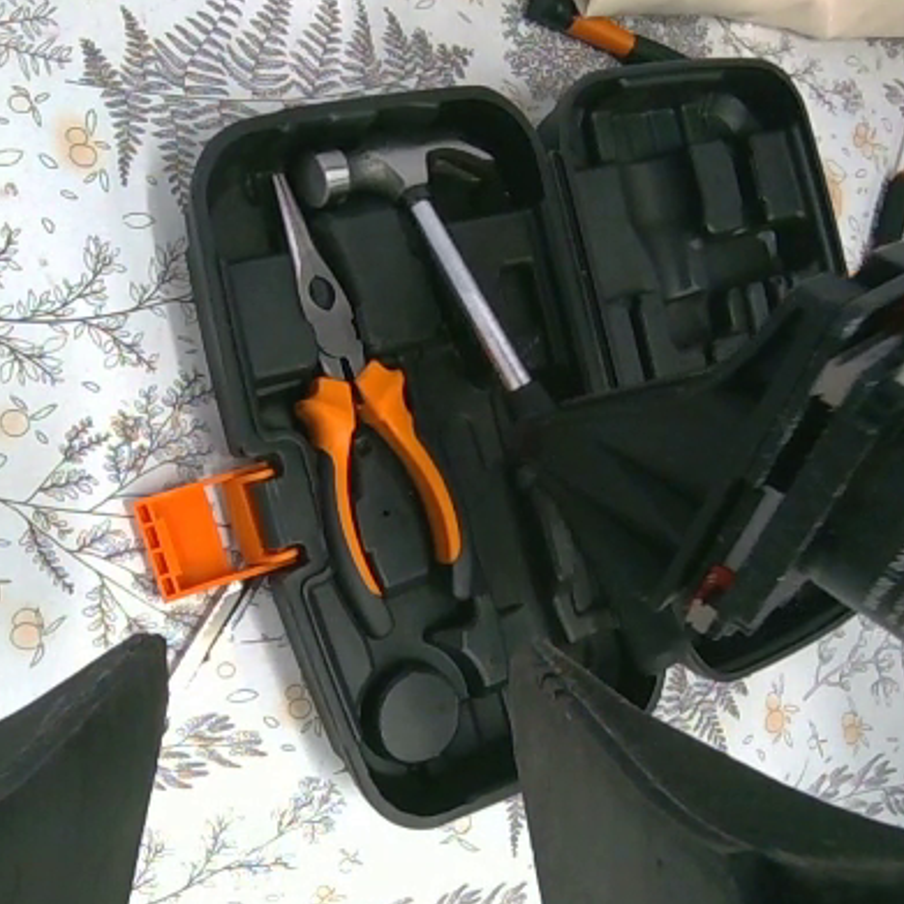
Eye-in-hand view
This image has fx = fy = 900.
1. If you swept your gaze across the photo from one side edge to the other, which edge, left or right, should you start from to reach the orange latch as early as possible?
A) left B) right
A
2. Suppose the orange latch gets flicked horizontally so it leaves the picture as soon as possible. Does it go left or right?
A) left B) right
A
3. For someone behind the camera facing the same way, is the case at pixel (636, 230) on their left-hand side?
A) no B) yes
A
